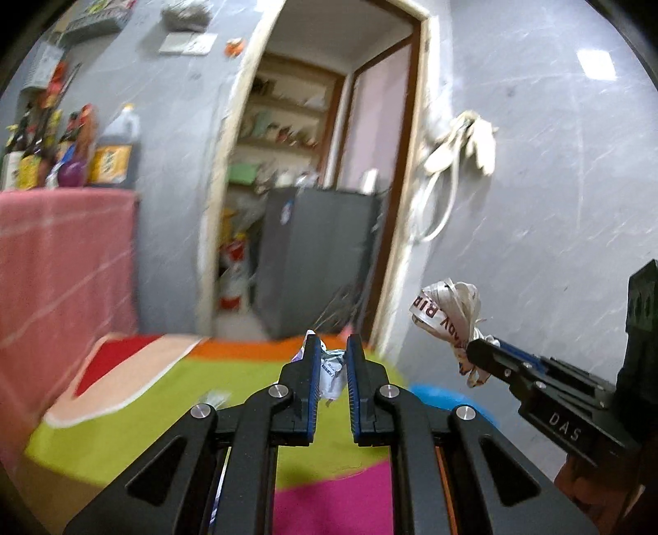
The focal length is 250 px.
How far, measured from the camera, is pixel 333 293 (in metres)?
1.33

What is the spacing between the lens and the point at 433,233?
0.89 meters

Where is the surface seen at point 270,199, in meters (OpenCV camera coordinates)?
(-0.353, -0.457, 1.417)

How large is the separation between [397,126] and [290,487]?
1.53 metres

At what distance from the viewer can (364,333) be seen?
1.14 metres

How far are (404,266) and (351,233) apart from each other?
39.0cm

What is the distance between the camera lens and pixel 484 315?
742mm

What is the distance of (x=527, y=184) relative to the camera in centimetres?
58.6

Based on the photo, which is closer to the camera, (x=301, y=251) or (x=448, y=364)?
(x=448, y=364)

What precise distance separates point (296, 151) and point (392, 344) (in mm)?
1679

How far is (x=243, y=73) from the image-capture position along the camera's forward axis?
21.41 inches

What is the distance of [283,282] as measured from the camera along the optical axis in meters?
1.20

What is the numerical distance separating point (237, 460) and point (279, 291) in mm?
1221

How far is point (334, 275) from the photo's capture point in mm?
1301

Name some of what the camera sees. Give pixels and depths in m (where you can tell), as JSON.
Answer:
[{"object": "open doorway", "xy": [313, 124], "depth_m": 1.912}, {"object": "crumpled silvery wrapper", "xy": [331, 371]}, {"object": "mat", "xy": [165, 412], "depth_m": 0.211}]

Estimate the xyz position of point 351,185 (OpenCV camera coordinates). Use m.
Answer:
(0.145, -0.648, 1.701)

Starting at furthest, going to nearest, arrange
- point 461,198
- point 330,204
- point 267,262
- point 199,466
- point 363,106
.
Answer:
point 363,106, point 267,262, point 330,204, point 461,198, point 199,466

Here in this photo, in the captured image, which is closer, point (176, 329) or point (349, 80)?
point (176, 329)
